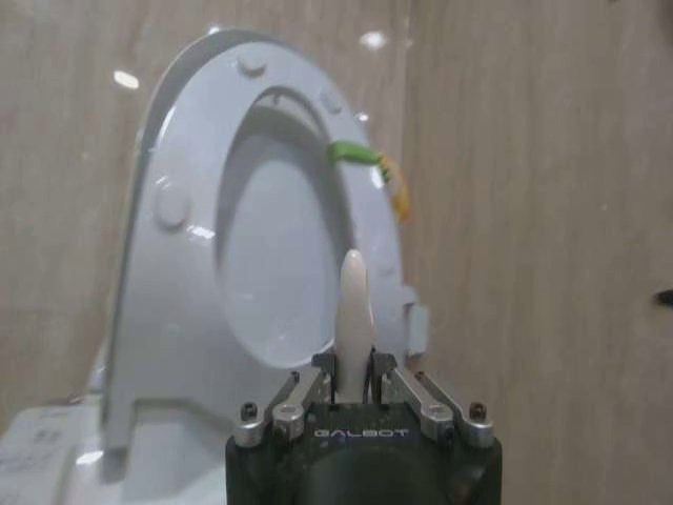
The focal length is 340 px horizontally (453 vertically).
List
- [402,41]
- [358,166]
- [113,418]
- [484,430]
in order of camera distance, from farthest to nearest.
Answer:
1. [402,41]
2. [358,166]
3. [113,418]
4. [484,430]

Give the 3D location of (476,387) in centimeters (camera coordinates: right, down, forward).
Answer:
(29.9, 21.3, 74.8)

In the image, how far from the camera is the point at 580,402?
57.6 cm

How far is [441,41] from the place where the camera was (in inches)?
38.55

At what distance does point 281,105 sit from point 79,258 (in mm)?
444

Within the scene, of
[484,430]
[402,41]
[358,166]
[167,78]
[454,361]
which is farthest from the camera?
[402,41]

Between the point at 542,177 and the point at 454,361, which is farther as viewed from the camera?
the point at 454,361

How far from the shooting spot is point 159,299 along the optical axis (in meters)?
0.362

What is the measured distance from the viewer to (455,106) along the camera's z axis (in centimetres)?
89.9

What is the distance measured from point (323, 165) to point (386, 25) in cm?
69.6

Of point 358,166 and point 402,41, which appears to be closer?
point 358,166

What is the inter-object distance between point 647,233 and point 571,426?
0.869 ft

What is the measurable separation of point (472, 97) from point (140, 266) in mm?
799

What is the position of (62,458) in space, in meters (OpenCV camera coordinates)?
(-0.291, 0.157, 0.357)

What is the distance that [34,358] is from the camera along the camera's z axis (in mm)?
593

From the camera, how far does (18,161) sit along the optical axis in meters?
0.593

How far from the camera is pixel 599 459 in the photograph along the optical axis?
544 mm

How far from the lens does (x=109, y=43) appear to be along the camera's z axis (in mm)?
676

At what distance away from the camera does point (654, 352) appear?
1.650 ft

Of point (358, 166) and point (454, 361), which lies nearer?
point (358, 166)

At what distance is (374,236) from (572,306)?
38.0 cm

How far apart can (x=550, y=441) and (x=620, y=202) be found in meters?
0.330

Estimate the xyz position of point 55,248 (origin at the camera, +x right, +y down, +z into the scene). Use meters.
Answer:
(-0.514, -0.012, 0.614)
